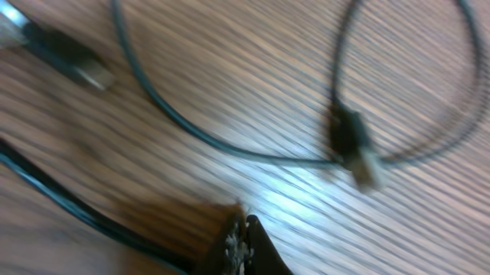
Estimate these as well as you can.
Based on the photo, the length of the plug seen at (353, 147) is estimated at 4.0 cm.
The distance from the camera to the plug seen at (353, 147) comes out to 10.2 cm.
